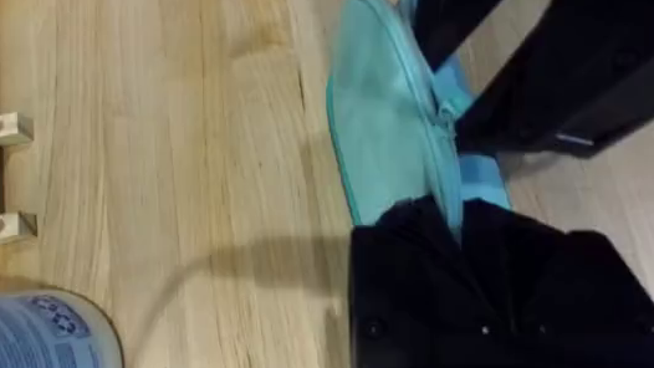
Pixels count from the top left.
The distance between the lens and the blue-and-white canister at (23, 345) is 21 cm.
Seen from the camera, the point at (577, 192) lies at a depth of 27 cm.
From the blue-and-white canister at (23, 345) to the point at (515, 185) it is 27 cm.
The point at (80, 16) and the point at (266, 11) sit about 14 cm from each other.
From the viewpoint of this photo, the point at (233, 218) is 29 cm away.
